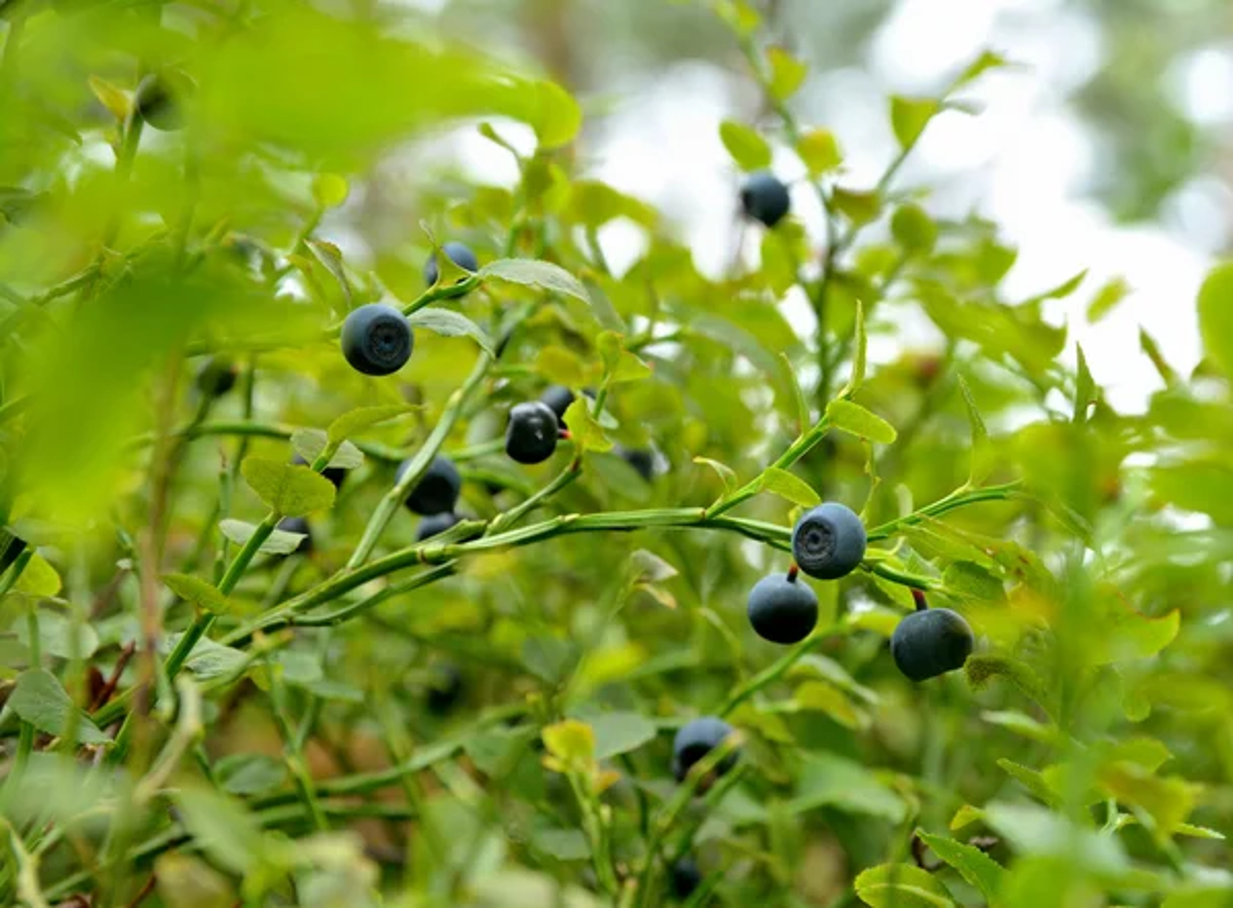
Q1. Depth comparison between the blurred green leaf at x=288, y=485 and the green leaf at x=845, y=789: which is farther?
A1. The green leaf

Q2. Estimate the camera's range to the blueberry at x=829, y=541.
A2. 19.8 centimetres

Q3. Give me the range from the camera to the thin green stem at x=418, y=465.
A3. 22.1 centimetres

